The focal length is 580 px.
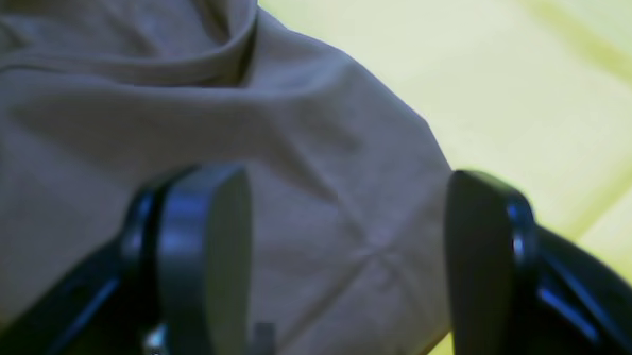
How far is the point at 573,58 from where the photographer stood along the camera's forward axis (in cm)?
29.9

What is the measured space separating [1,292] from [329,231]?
4.44 inches

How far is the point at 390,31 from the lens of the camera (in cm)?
30.5

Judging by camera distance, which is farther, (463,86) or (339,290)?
(463,86)

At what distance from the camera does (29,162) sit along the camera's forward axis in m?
0.215

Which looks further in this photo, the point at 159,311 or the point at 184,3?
the point at 184,3

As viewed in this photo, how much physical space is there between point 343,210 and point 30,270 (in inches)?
4.31

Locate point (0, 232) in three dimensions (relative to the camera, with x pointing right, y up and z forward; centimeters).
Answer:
(-10.9, -1.9, 20.4)

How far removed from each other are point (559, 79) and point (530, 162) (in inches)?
1.99

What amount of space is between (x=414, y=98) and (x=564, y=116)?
0.075m

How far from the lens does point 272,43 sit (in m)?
0.268

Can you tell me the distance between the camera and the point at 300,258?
20.5 centimetres

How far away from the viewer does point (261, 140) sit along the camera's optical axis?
220mm

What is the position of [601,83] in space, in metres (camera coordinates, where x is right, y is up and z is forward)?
(0.145, 0.047, 0.294)

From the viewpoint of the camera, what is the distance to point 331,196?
214 mm

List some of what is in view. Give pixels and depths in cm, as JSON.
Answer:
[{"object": "shirt", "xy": [83, 133], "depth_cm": 22.0}]

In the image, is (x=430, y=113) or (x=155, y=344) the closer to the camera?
(x=155, y=344)

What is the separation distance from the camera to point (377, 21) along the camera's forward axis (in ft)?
1.008
